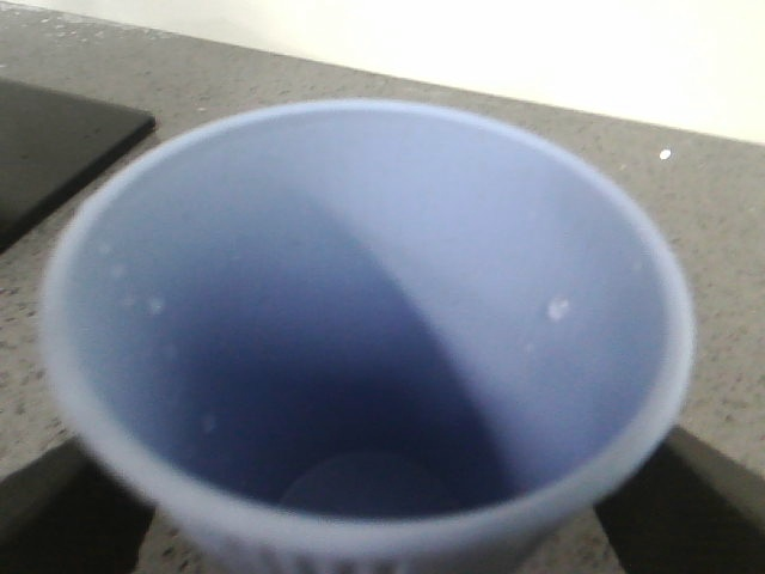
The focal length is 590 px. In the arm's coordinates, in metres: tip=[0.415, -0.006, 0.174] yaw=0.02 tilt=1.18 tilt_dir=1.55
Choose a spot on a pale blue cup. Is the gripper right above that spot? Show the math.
Pale blue cup: at (360, 324)
Going straight down, the gripper lands at: (374, 541)
Gap right in the image ≈ -0.006 m
Gap up in the image ≈ 0.027 m
Image right, in the arm's axes = (cos(yaw), sin(yaw)) = (cos(0.02), sin(0.02)) = (1.000, 0.020)
Image up, in the arm's axes = (-sin(yaw), cos(yaw)) = (-0.020, 1.000)
Move = gap right · image right + gap up · image up = -0.006 · (1.000, 0.020) + 0.027 · (-0.020, 1.000) = (-0.007, 0.027) m
Goal = tip + move = (0.415, -0.006) + (-0.007, 0.027) = (0.408, 0.021) m
Distance to move = √((-0.007)² + 0.027²) = 0.028 m
Lined up (within 0.02 m)? 0.028 ≥ 0.02, so no
